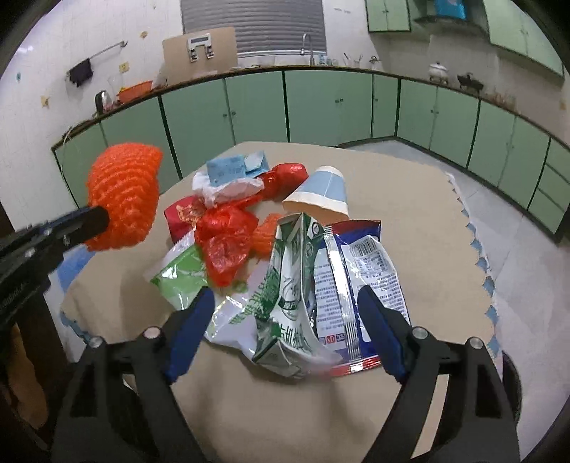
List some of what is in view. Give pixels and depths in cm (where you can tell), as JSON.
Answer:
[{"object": "paper cup", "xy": [322, 194], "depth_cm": 26.4}, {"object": "tan cloth", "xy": [409, 199], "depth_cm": 30.8}, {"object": "blue-and-white snack wrapper", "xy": [359, 270], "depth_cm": 18.4}, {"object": "green wrapper", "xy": [181, 274], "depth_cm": 19.8}, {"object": "crushed green-and-white milk carton", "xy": [288, 285]}]

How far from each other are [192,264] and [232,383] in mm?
123

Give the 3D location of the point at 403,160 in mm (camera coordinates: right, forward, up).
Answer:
(268, 427, 166)

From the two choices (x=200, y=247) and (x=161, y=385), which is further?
(x=200, y=247)

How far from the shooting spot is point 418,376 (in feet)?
0.16

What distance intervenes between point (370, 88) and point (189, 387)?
2256mm

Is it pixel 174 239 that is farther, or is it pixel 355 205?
pixel 355 205

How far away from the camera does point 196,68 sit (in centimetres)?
113.8

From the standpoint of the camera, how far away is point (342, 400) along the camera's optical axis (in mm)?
124

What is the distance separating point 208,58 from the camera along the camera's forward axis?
1.13 meters

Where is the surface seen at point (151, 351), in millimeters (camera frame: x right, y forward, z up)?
(-48, 58, -42)

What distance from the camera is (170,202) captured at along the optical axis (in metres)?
0.36

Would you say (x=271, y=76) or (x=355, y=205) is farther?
(x=271, y=76)

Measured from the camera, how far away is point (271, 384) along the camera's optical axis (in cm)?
13.9

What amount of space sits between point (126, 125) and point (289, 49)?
1601 millimetres

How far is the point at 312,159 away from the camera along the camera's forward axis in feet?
1.46

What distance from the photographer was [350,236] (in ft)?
0.68

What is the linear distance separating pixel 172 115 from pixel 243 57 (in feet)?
3.06
